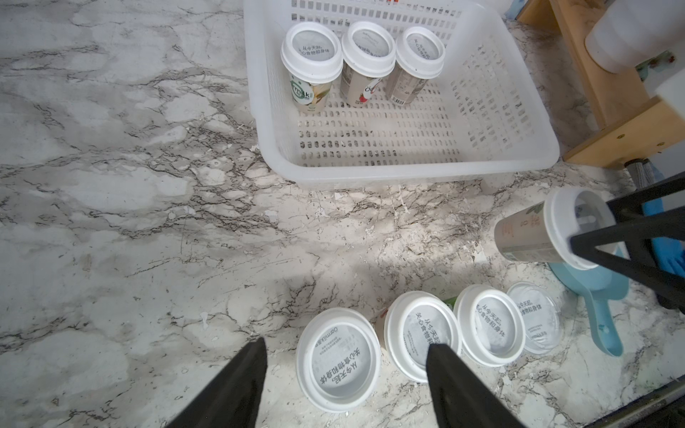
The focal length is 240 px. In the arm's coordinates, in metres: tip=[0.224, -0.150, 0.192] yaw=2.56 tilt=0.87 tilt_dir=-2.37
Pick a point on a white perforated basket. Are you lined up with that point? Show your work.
White perforated basket: at (518, 148)
Going straight down, the gripper lands at: (313, 337)
Offset right in the picture ≈ 0.248 m
Offset up in the picture ≈ 0.199 m
Picture right, in the arm's axes = (cos(yaw), sin(yaw)) = (cos(2.56), sin(2.56)) = (-0.836, 0.549)
Picture up, in the arm's axes = (-sin(yaw), cos(yaw)) = (-0.549, -0.836)
Move = offset right * picture right + offset up * picture up = 0.248 * (-0.836, 0.549) + 0.199 * (-0.549, -0.836) = (-0.317, -0.030) m
New position = tip + move = (0.224, -0.150) + (-0.317, -0.030) = (-0.093, -0.180) m
Length of the move = sqrt((-0.317)^2 + (-0.030)^2) = 0.318 m
Lined up (within 0.02 m)? 0.318 >= 0.02, so no
